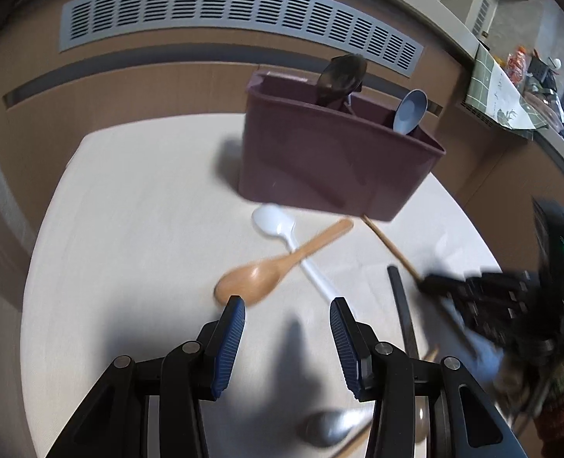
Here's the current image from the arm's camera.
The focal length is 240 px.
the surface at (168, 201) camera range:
20.3 centimetres
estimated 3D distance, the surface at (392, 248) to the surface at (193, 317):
19.6 centimetres
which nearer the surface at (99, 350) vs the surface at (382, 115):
the surface at (99, 350)
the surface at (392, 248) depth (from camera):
22.7 centimetres
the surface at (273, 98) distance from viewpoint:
14.9 centimetres
